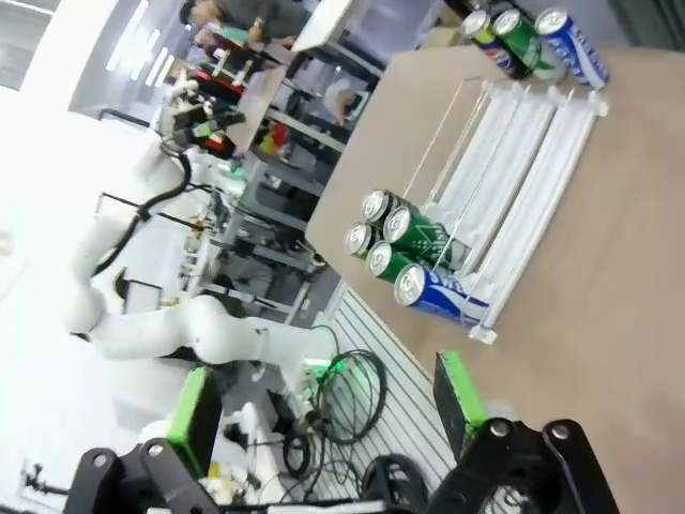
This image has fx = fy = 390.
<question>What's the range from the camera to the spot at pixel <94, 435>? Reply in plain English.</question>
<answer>Seen from the camera, the spot at pixel <94, 435> lies at a depth of 2031 millimetres.</answer>
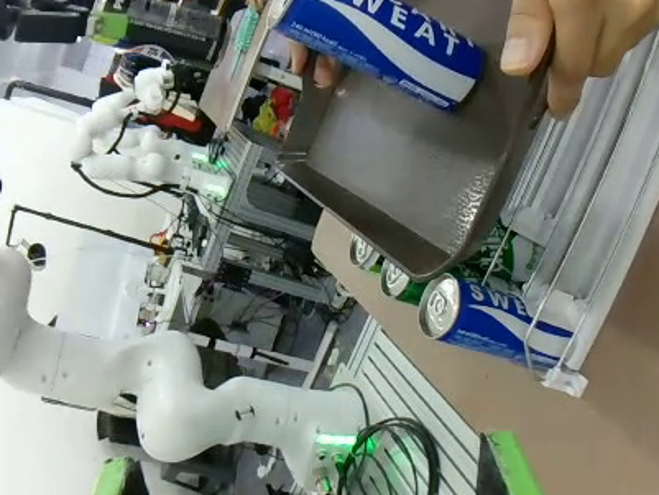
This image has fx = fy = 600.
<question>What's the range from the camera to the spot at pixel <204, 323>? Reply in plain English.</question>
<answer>Seen from the camera, the spot at pixel <204, 323> lies at a depth of 3159 millimetres.</answer>
